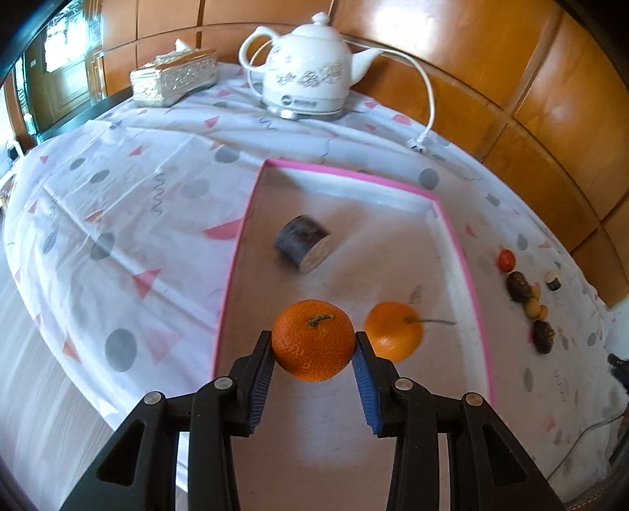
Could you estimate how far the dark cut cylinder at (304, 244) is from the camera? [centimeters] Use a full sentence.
The z-distance from the camera to the dark cut cylinder at (304, 244) is 15.9 centimeters.
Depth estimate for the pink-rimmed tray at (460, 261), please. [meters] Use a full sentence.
Seen from the camera, the pink-rimmed tray at (460, 261) lies at a depth of 0.191 meters.
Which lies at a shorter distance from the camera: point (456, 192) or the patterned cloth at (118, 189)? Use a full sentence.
Between point (456, 192) and the patterned cloth at (118, 189), the one more in the foreground is the patterned cloth at (118, 189).
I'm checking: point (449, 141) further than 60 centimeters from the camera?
No
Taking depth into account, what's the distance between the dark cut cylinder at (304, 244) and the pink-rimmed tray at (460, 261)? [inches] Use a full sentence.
The real-world distance between the dark cut cylinder at (304, 244) and the pink-rimmed tray at (460, 261) is approximately 5.7 inches.
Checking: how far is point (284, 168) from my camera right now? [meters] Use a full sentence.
The depth of point (284, 168) is 0.213 meters.
